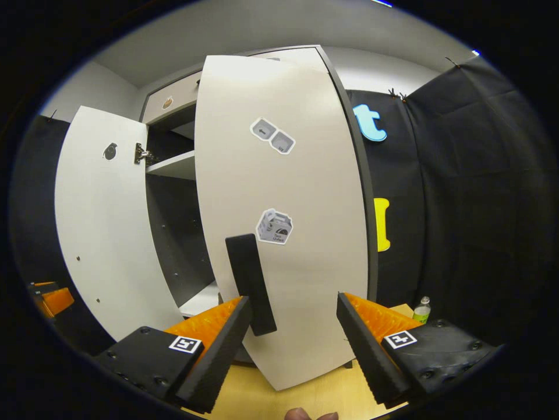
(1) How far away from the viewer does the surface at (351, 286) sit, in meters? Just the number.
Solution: 0.294
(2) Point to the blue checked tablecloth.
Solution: not found
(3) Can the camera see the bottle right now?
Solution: yes
